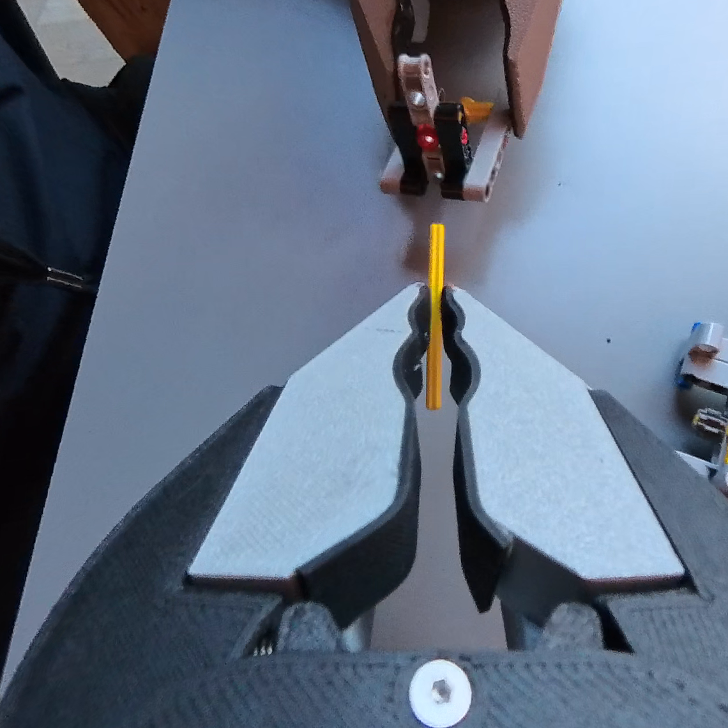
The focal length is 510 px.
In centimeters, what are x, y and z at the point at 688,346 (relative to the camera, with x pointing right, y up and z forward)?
(10.7, 0.6, 15.4)

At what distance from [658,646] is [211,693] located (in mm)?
47

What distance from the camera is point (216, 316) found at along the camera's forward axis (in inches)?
8.64

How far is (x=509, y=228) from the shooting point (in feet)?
0.66

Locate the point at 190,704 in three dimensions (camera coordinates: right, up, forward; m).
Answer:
(-0.016, -0.032, 0.054)

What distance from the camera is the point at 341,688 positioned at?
0.05 m

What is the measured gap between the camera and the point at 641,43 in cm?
21.4

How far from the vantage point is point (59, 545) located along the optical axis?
0.666ft

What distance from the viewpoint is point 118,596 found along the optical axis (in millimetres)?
68

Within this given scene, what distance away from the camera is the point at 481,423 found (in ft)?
0.29

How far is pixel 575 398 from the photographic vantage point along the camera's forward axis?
8.9 cm

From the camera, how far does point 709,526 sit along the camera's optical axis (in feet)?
0.21

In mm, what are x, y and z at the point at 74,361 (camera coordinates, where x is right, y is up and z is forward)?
(-151, 3, 306)
